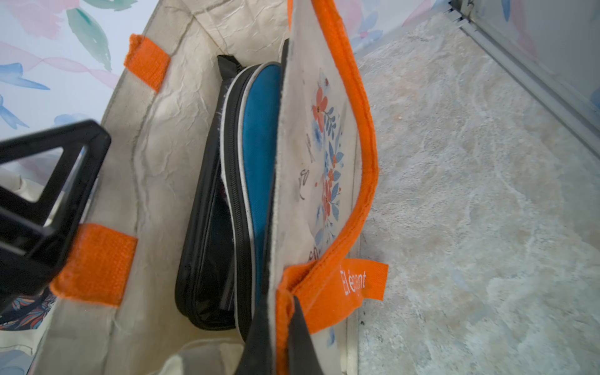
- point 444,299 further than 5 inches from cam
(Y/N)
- Y
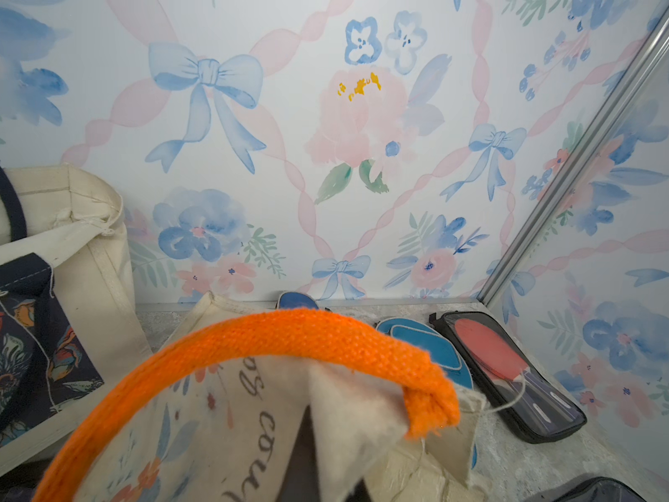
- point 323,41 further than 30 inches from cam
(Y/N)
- N
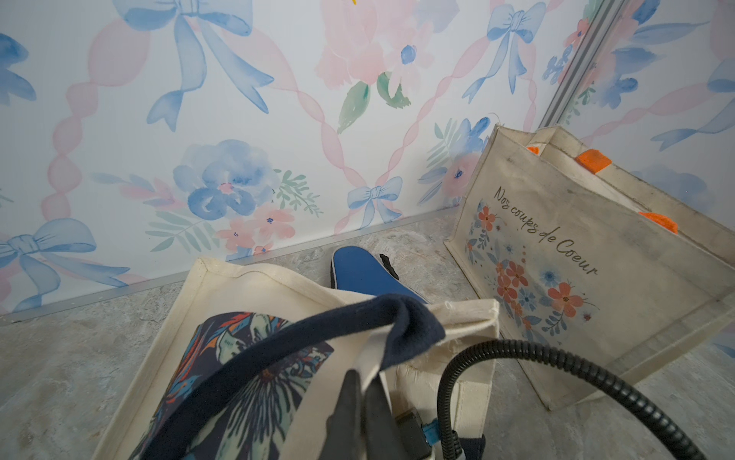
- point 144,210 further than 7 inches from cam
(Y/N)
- Y
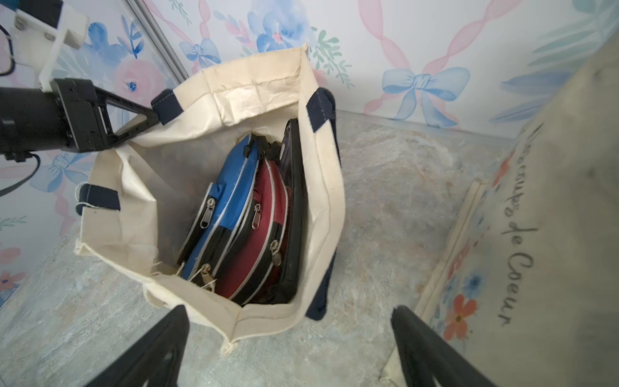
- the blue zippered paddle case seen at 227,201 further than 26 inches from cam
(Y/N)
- N
